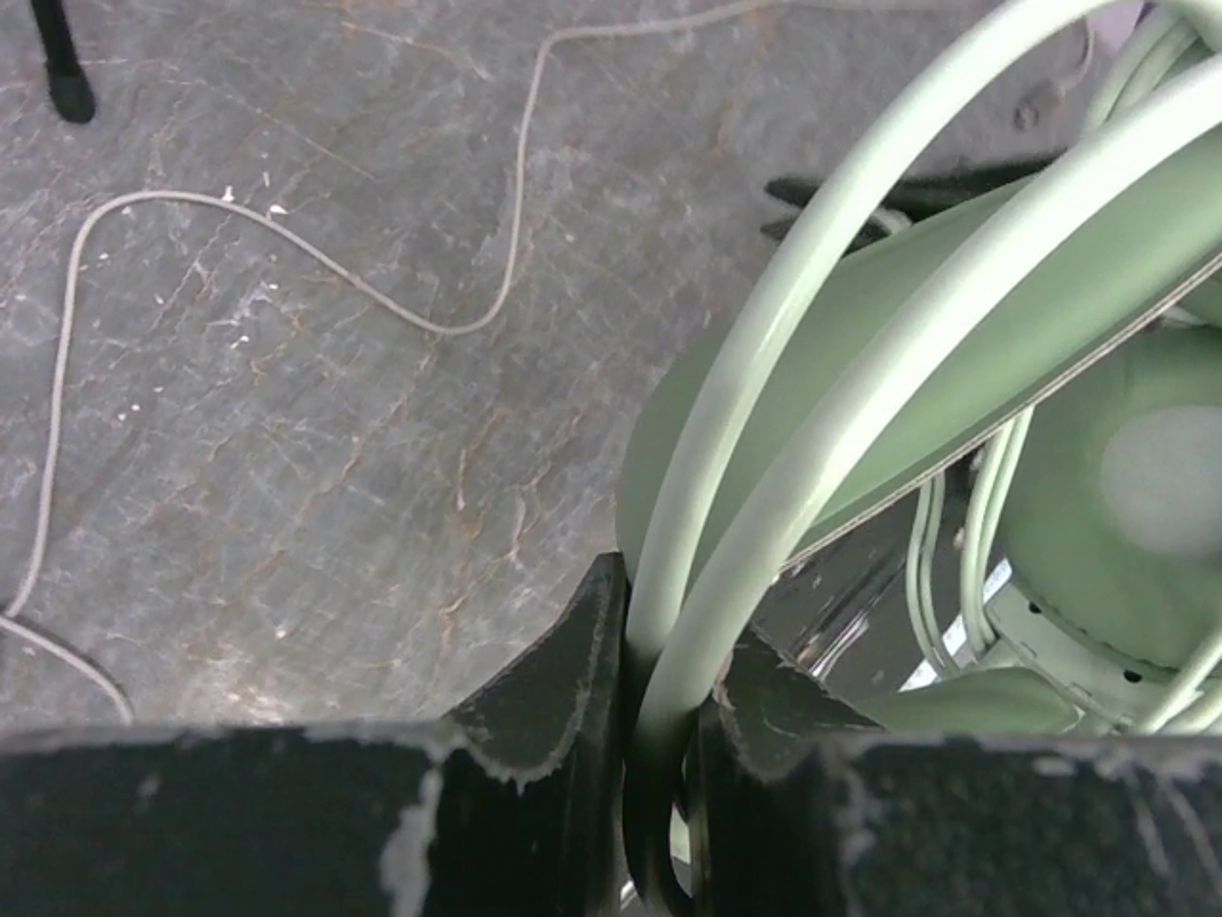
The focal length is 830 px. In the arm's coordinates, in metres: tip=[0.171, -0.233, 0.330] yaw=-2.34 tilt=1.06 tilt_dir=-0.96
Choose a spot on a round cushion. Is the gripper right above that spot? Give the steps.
Round cushion: at (1135, 581)
Where the gripper would land: (657, 563)
Error right in the image ≈ 0.131 m
Error up in the image ≈ -0.005 m
Image right, in the arm's axes = (cos(yaw), sin(yaw)) = (cos(-2.34), sin(-2.34)) = (-0.696, -0.718)
Image up, in the arm's axes = (-sin(yaw), cos(yaw)) = (0.718, -0.696)
Move = error right · image right + error up · image up = 0.131 · (-0.696, -0.718) + (-0.005) · (0.718, -0.696) = (-0.095, -0.091) m
Goal = tip + move = (0.171, -0.233) + (-0.095, -0.091) = (0.076, -0.324) m
Length of the move = √((-0.095)² + (-0.091)²) = 0.132 m
Lined up (within 0.02 m)? 0.132 ≥ 0.02, so no
